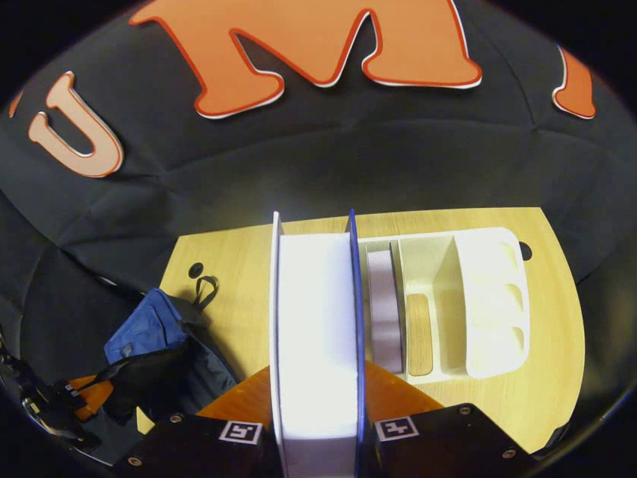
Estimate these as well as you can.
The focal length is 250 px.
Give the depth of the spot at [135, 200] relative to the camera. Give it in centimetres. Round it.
The depth is 48 cm.
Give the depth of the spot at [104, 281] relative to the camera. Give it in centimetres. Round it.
The depth is 64 cm.
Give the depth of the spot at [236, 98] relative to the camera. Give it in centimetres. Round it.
The depth is 25 cm.
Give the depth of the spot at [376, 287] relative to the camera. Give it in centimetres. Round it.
The depth is 26 cm.
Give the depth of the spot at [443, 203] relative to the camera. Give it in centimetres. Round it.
The depth is 52 cm.
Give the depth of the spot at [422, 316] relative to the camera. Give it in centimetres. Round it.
The depth is 42 cm.
